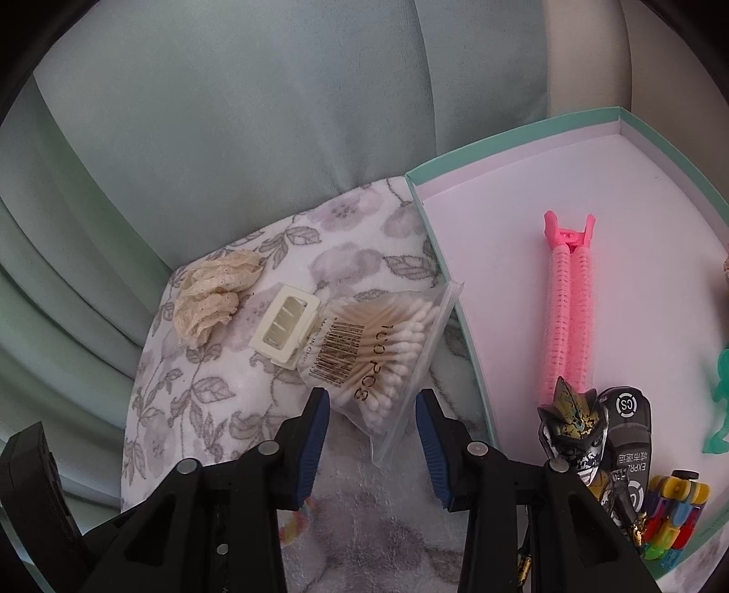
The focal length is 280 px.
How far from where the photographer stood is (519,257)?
0.497 ft

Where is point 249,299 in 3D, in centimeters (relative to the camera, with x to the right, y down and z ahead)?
(-11.4, -2.1, 25.0)

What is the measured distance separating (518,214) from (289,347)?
0.582ft

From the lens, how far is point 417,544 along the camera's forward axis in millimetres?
106

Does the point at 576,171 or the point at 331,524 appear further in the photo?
the point at 576,171

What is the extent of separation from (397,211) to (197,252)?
282mm

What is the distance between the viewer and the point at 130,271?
0.282m

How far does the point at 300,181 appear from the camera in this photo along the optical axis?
257 mm

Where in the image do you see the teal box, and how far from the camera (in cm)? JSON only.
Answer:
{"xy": [501, 304], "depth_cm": 14.7}

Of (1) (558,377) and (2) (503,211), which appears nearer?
(1) (558,377)

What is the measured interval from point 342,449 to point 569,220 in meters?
0.202

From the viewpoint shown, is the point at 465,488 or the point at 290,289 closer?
the point at 465,488

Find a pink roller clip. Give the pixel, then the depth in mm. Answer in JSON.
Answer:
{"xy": [567, 301], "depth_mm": 108}

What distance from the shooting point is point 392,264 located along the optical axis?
0.205 m

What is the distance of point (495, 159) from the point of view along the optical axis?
0.181 m

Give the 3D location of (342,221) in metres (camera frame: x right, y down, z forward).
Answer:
(-0.025, -0.096, 0.255)

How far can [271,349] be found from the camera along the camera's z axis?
0.173 meters

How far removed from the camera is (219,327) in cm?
24.7

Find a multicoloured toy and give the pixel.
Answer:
[675,507]

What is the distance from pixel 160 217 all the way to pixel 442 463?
379 millimetres
